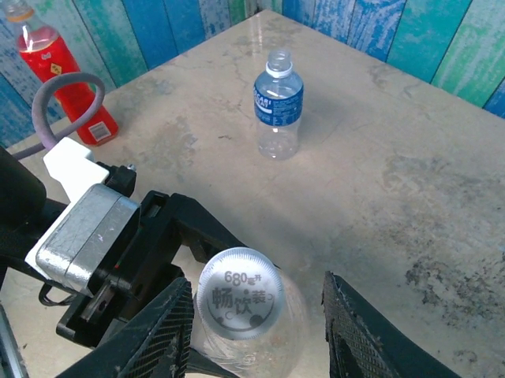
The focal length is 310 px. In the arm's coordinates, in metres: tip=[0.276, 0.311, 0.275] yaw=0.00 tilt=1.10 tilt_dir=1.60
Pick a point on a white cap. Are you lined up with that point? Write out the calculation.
White cap: at (239, 303)
Spot straight below the gripper: (257, 292)
Offset right in the image ≈ -0.006 m
Offset up in the image ≈ -0.003 m
Image right, in the arm's axes = (cos(yaw), sin(yaw)) = (cos(0.00), sin(0.00)) = (1.000, 0.000)
Image up, in the arm's axes = (-sin(yaw), cos(yaw)) = (0.000, 1.000)
Move = offset right × image right + offset up × image up = -0.006 × (1.000, 0.000) + (-0.003) × (0.000, 1.000) = (-0.006, -0.003) m
New position = tip + move = (0.276, 0.311) + (-0.006, -0.003) = (0.270, 0.308) m
Distance to move = √((-0.006)² + (-0.003)²) = 0.007 m
Lined up (within 0.02 m)? 0.007 < 0.02, so yes
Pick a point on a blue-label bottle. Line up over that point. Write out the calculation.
Blue-label bottle: at (278, 106)
Spot straight below the gripper: (257, 292)
Offset right in the image ≈ 0.016 m
Offset up in the image ≈ 0.274 m
Image right, in the arm's axes = (cos(yaw), sin(yaw)) = (cos(0.00), sin(0.00)) = (1.000, 0.000)
Image up, in the arm's axes = (-sin(yaw), cos(yaw)) = (0.000, 1.000)
Move = offset right × image right + offset up × image up = 0.016 × (1.000, 0.000) + 0.274 × (0.000, 1.000) = (0.016, 0.274) m
New position = tip + move = (0.276, 0.311) + (0.016, 0.274) = (0.292, 0.585) m
Distance to move = √(0.016² + 0.274²) = 0.274 m
Lined up to begin with (within 0.02 m)? 0.274 ≥ 0.02, so no
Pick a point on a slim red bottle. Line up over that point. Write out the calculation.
Slim red bottle: at (54, 57)
Spot straight below the gripper: (257, 292)
Offset right in the image ≈ -0.264 m
Offset up in the image ≈ 0.329 m
Image right, in the arm's axes = (cos(yaw), sin(yaw)) = (cos(0.00), sin(0.00)) = (1.000, 0.000)
Image up, in the arm's axes = (-sin(yaw), cos(yaw)) = (0.000, 1.000)
Move = offset right × image right + offset up × image up = -0.264 × (1.000, 0.000) + 0.329 × (0.000, 1.000) = (-0.264, 0.329) m
New position = tip + move = (0.276, 0.311) + (-0.264, 0.329) = (0.012, 0.640) m
Distance to move = √((-0.264)² + 0.329²) = 0.422 m
Lined up to begin with (within 0.02 m)? 0.422 ≥ 0.02, so no
